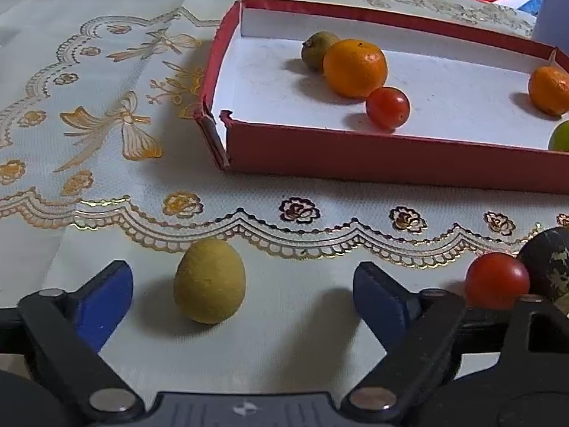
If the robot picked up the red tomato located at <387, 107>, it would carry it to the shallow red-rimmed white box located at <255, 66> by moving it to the left in the frame.
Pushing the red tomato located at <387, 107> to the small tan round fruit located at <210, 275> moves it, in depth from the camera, closer
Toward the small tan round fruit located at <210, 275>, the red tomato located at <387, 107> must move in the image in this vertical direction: down.
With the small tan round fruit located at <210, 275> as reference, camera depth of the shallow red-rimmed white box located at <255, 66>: farther.
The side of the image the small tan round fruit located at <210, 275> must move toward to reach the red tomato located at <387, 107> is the right.
